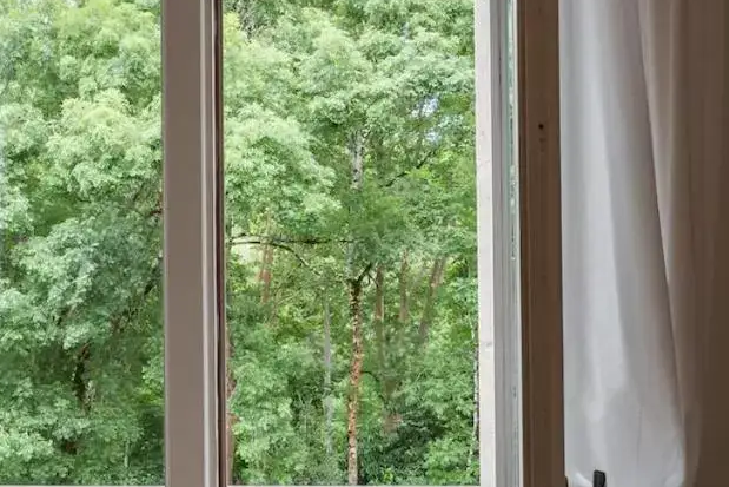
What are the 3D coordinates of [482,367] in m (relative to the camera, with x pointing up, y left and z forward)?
(-0.29, -0.28, 2.16)

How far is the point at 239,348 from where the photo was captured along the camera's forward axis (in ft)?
16.0

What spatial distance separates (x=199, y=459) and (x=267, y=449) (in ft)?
10.1

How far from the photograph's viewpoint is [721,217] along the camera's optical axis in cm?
166

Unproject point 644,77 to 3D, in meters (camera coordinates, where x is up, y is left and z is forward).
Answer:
(0.26, -0.45, 1.53)

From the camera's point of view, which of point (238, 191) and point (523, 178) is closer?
point (523, 178)

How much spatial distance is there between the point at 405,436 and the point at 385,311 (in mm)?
710

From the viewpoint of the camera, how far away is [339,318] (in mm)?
5005

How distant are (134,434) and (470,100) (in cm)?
371

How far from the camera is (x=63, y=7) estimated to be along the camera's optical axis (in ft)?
6.43

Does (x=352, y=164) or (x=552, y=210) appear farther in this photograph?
(x=352, y=164)

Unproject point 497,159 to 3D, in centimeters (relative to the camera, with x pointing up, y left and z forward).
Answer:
(17, -27, 192)

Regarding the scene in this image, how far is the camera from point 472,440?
505cm

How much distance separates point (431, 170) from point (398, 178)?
0.19 m

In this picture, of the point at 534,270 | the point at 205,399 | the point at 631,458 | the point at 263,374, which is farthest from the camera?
the point at 263,374

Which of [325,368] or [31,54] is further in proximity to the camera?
[325,368]

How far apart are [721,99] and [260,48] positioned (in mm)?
3743

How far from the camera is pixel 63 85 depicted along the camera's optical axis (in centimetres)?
194

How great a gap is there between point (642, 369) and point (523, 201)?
41 cm

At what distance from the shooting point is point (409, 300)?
5084 mm

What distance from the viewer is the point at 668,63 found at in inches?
59.1

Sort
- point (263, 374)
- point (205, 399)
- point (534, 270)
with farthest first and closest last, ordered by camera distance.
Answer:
point (263, 374), point (205, 399), point (534, 270)

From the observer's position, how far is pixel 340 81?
5.12 meters
